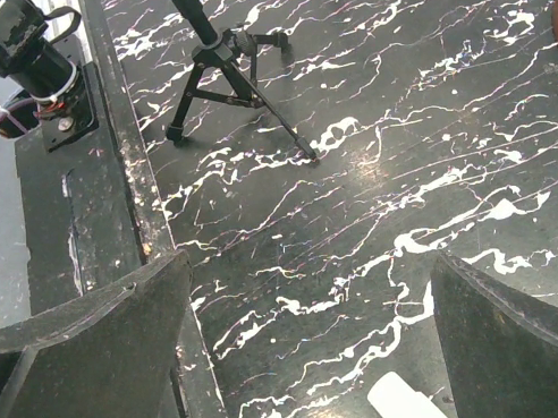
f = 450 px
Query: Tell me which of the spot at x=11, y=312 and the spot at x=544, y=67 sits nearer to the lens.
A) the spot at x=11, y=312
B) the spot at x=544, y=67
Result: B
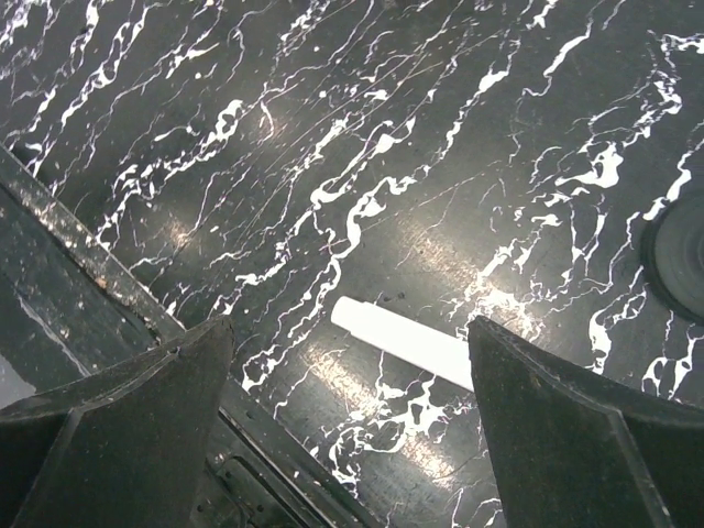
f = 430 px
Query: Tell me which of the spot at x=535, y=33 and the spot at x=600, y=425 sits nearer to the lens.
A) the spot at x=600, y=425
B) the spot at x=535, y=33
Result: A
